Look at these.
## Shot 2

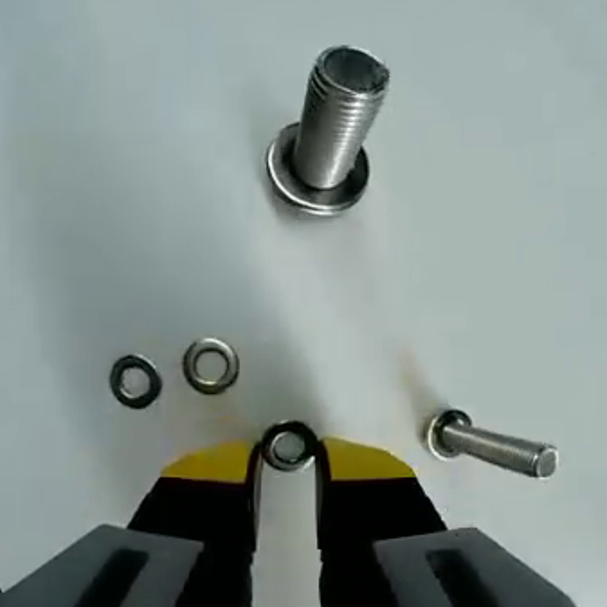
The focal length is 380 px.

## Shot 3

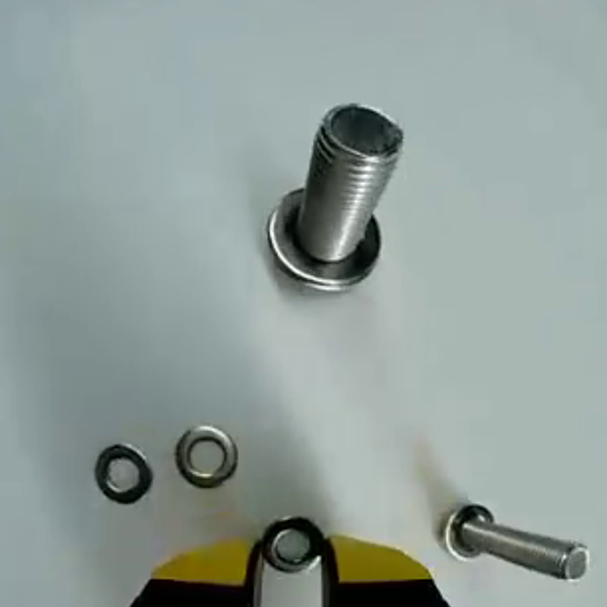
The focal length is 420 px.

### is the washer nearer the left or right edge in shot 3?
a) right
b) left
b

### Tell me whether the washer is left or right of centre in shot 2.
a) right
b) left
b

